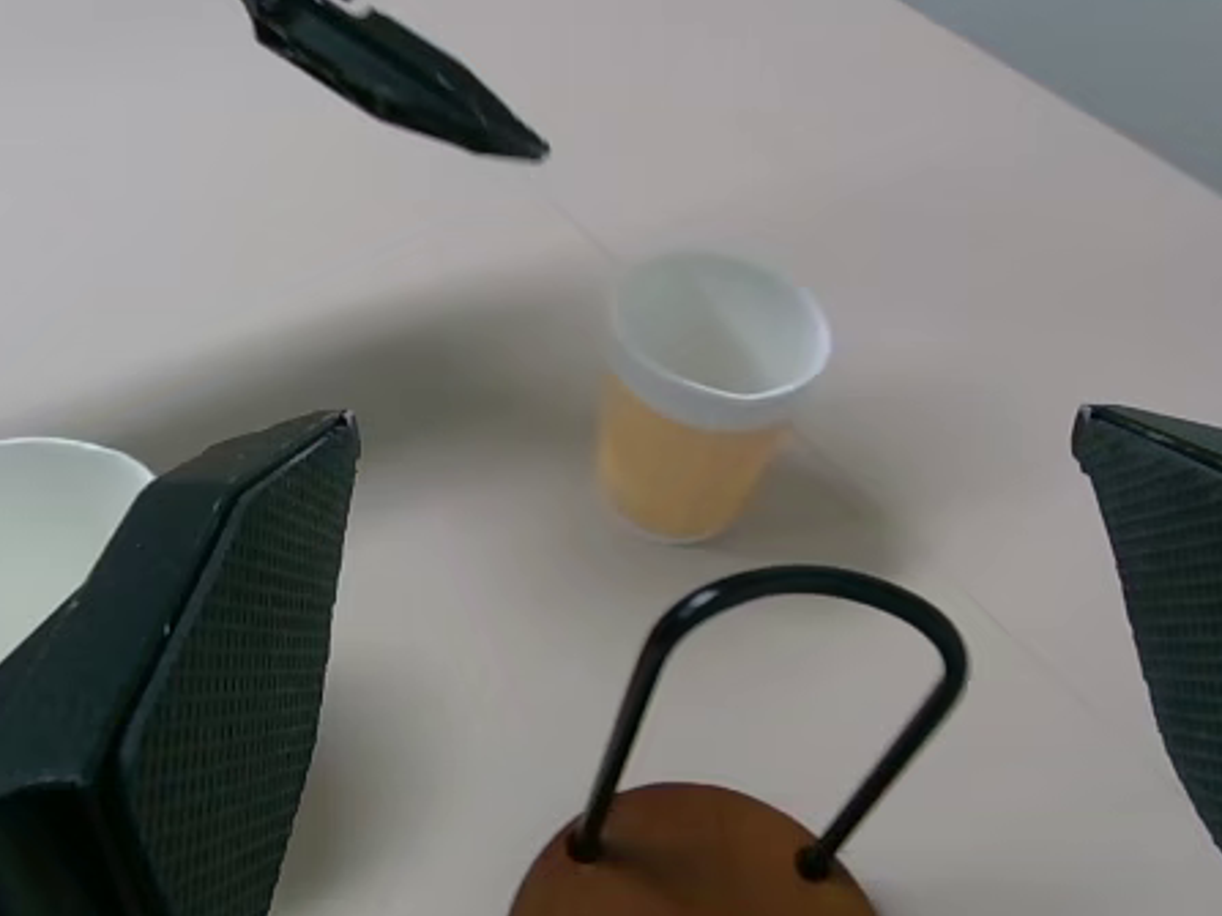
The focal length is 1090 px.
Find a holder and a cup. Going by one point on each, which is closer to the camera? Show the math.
Holder: at (668, 865), depth: about 28.4 cm
Cup: at (717, 343), depth: about 37.4 cm
Depths: 28.4 < 37.4
Answer: holder
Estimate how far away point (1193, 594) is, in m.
0.084
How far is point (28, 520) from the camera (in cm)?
26.8
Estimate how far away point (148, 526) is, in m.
0.074
